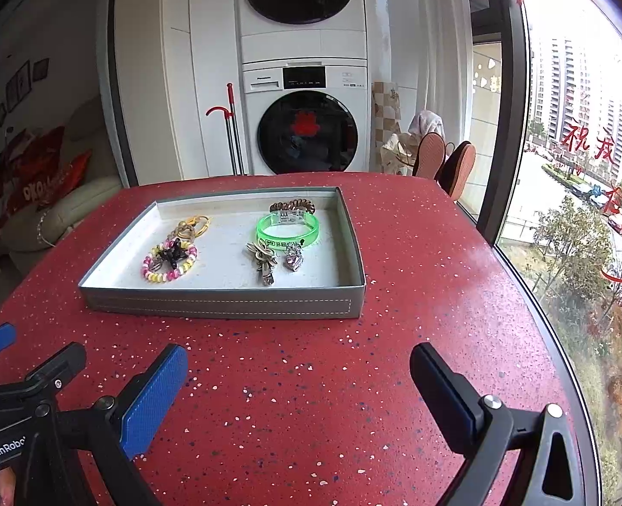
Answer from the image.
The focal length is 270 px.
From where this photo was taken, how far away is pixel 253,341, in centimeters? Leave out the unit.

19.8

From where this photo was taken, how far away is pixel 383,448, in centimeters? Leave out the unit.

12.6

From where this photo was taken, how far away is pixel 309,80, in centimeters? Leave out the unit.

104.8

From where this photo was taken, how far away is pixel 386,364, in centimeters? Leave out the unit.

17.8

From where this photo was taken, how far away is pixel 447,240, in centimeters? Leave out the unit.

31.3

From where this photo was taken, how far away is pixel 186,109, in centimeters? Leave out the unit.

102.5

